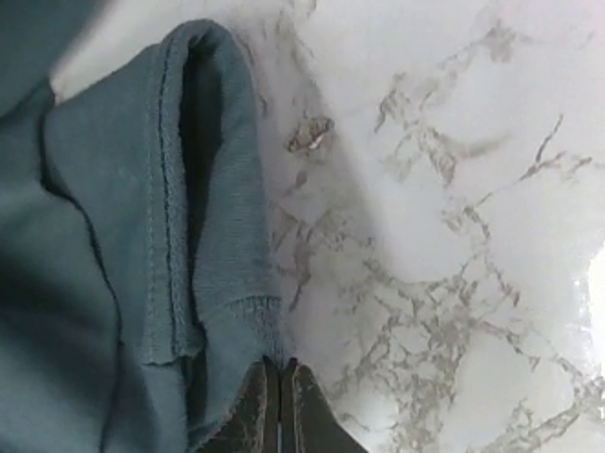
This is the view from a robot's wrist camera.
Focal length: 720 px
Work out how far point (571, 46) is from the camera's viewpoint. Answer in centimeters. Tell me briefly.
The distance from the camera to point (571, 46) is 16.6 cm.
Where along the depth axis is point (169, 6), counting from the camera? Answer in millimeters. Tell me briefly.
Point (169, 6) is at a depth of 195 mm.
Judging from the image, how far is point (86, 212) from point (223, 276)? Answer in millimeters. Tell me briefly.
The real-world distance between point (86, 212) and point (223, 276) is approximately 54 mm.
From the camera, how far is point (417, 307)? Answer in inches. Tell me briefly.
The depth of point (417, 307) is 7.0 in.
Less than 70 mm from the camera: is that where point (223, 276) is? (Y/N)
N
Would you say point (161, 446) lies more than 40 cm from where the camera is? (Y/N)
N
